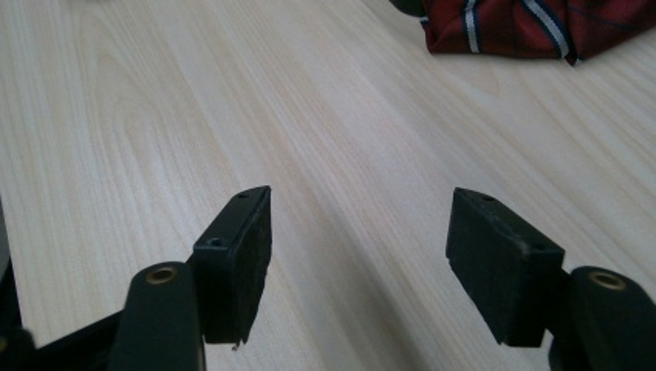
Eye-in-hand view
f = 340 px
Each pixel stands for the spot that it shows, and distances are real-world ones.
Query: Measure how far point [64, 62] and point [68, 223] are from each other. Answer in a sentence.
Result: I'd say 10.5 centimetres.
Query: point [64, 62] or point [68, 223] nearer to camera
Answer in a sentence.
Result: I'd say point [68, 223].
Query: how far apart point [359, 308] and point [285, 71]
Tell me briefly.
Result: Straight line: 12.6 centimetres.
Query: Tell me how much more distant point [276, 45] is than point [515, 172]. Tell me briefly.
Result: Something like 3.8 centimetres.
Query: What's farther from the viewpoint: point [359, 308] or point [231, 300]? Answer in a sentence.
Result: Point [359, 308] is farther.
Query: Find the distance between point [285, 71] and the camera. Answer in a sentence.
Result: It's about 18.2 centimetres away.
